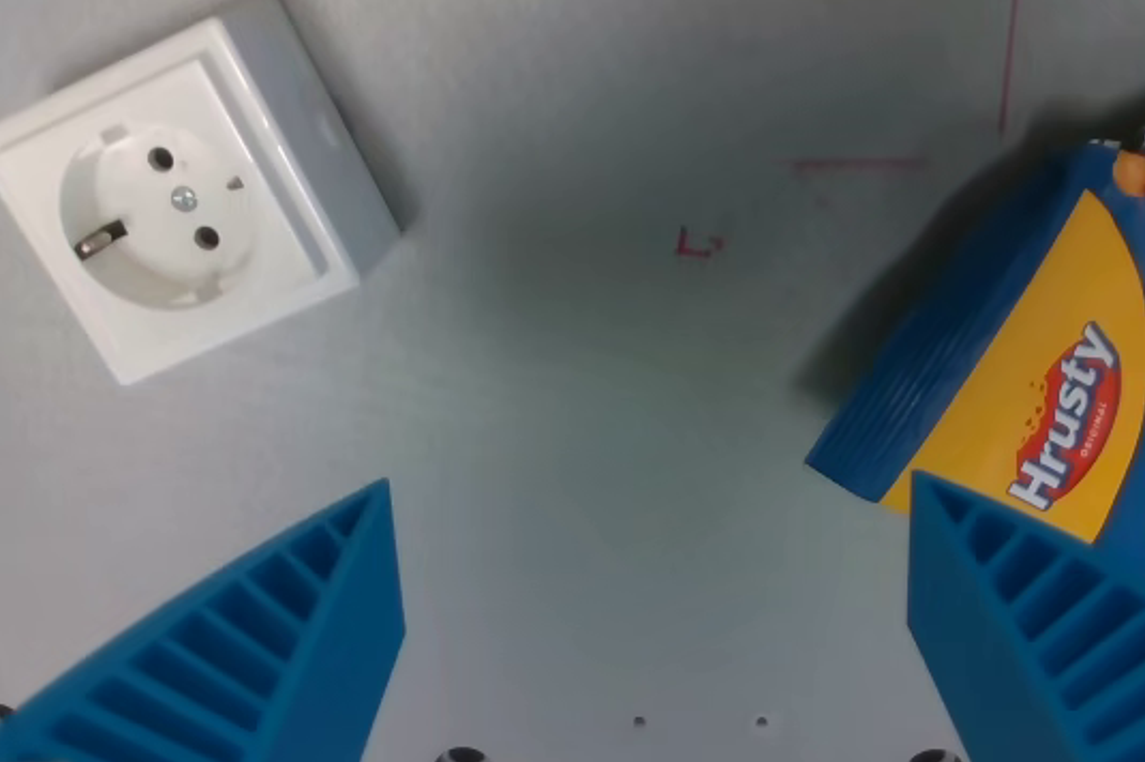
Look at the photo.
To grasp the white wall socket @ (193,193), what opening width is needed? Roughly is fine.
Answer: ~7 cm
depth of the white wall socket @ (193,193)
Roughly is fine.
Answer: ~29 cm
